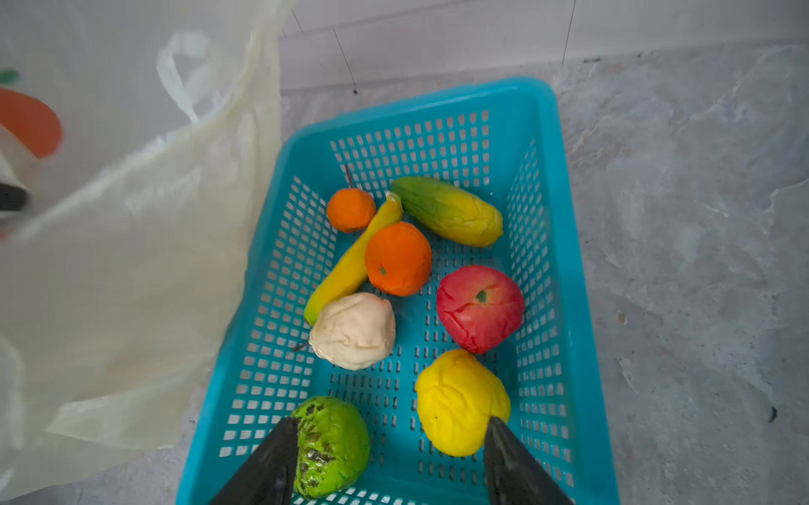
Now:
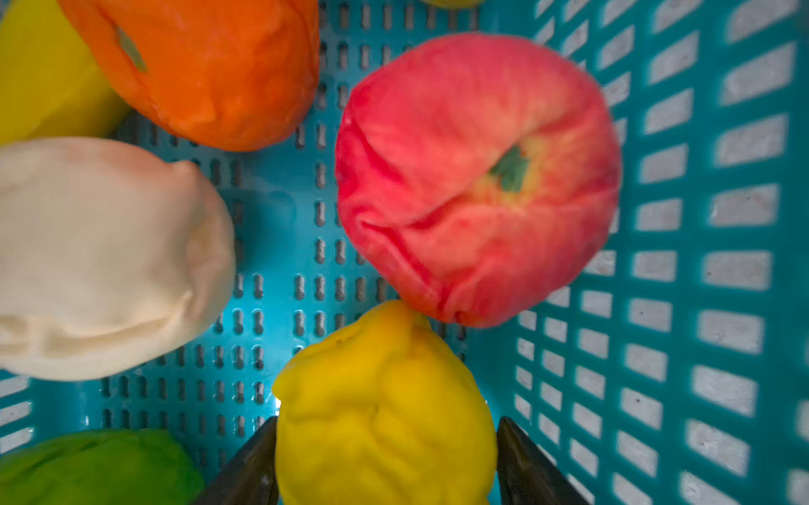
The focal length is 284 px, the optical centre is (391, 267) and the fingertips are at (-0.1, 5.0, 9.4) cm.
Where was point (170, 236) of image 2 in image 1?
[385, 318]
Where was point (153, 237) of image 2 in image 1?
[382, 319]
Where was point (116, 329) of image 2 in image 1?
[369, 345]
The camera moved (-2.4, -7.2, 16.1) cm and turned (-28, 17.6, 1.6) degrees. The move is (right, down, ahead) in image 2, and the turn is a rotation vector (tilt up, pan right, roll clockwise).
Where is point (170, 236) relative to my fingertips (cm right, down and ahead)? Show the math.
In image 1: (385, 318)
Lens distortion: small
Corrected for the turn = (385, 318) rotated by (28, -17.6, -1.6) degrees = (290, 175)
Disparity in x = 290 − 170 = 120 px
Pixels from centre = 290 − 391 = -101 px
Depth = (focal length × move right − pixels from centre × move ahead) ÷ disparity = (284 × (-2.4) − (-101) × 16.1) ÷ 120 = (-681.6 − (-1626.1)) ÷ 120 = 944.5 ÷ 120 = 7.9 cm
Right of the camera = (x − centre x) × depth ÷ focal length = (170 − 391) × 7.9 ÷ 284 = -6.1 cm
Down from the camera = (y − centre y) × depth ÷ focal length = (236 − 267) × 7.9 ÷ 284 = -0.9 cm
Offset = (right, down, depth) − fingertips = (-6.1, -0.9, 7.9) − (-0.1, 5.0, 9.4) = (-6.0, -5.9, -1.5) cm
Is that point where the fingertips would close? no
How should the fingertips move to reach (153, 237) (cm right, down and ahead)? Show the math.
In image 1: (382, 319)
Lens distortion: small
Corrected for the turn = (382, 319) rotated by (28, -17.6, -1.6) degrees = (287, 176)
Disparity in x = 287 − 153 = 134 px
Pixels from centre = 287 − 391 = -104 px
Depth = (focal length × move right − pixels from centre × move ahead) ÷ disparity = (284 × (-2.4) − (-104) × 16.1) ÷ 134 = (-681.6 − (-1674.4)) ÷ 134 = 992.8 ÷ 134 = 7.4 cm
Right of the camera = (x − centre x) × depth ÷ focal length = (153 − 391) × 7.4 ÷ 284 = -6.2 cm
Down from the camera = (y − centre y) × depth ÷ focal length = (237 − 267) × 7.4 ÷ 284 = -0.8 cm
Offset = (right, down, depth) − fingertips = (-6.2, -0.8, 7.4) − (-0.1, 5.0, 9.4) = (-6.1, -5.8, -2.0) cm
Is that point where the fingertips would close? no
